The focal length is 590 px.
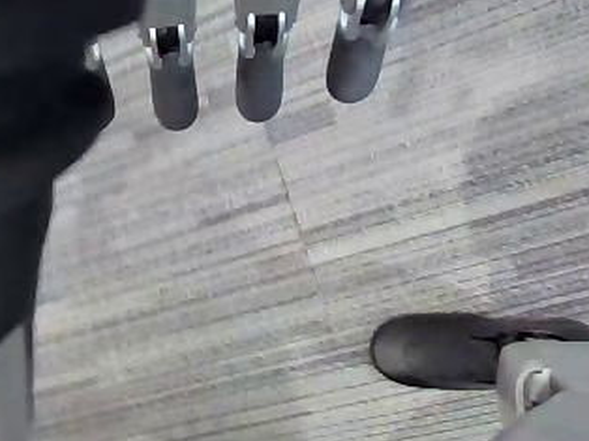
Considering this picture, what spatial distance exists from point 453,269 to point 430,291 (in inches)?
1.12

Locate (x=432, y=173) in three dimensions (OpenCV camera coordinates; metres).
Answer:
(0.122, -0.044, 0.589)

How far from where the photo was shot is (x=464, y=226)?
587mm

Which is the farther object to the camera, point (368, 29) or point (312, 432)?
point (312, 432)

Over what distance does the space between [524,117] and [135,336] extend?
0.422 metres

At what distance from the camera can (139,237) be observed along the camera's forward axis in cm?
60.6

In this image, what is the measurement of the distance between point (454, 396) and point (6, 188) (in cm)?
57.6

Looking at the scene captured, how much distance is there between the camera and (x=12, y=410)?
87mm

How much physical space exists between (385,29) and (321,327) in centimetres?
44.5

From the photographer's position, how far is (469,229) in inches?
23.13

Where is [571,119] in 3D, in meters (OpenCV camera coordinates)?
(0.233, -0.089, 0.583)

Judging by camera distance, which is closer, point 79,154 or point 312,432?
point 79,154

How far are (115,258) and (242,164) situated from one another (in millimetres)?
168

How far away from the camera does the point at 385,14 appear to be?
0.170 meters

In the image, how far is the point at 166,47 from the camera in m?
0.160

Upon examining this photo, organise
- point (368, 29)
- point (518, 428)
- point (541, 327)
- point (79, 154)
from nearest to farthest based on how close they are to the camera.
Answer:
point (79, 154) < point (368, 29) < point (518, 428) < point (541, 327)

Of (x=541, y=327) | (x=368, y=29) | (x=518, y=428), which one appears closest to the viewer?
(x=368, y=29)

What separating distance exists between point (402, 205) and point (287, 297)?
13.8 centimetres

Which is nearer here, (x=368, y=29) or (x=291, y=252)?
(x=368, y=29)

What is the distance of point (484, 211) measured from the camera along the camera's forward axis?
58.6 centimetres

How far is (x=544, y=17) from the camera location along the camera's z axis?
23.02 inches

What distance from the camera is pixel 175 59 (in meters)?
0.166

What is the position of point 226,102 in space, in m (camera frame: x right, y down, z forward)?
(-0.069, -0.121, 0.600)
